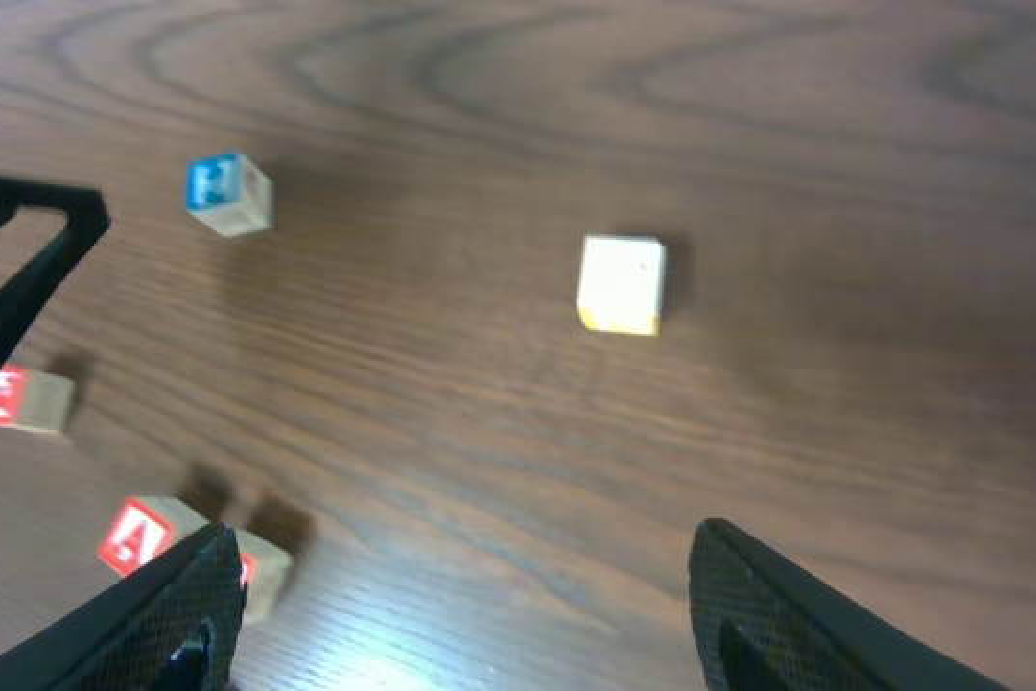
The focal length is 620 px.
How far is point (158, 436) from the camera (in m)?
0.320
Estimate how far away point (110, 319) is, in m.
0.349
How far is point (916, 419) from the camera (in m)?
0.232
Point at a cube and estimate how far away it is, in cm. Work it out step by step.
Location: (229, 192)
Opposite edges: (229, 152), (229, 237)
Size in the image = 237 − 152 = 85 px
Actual size ≈ 4.5 cm
Depth = focal length × actual size / size in the image = 620 × 4.5 / 85 = 32.8 cm
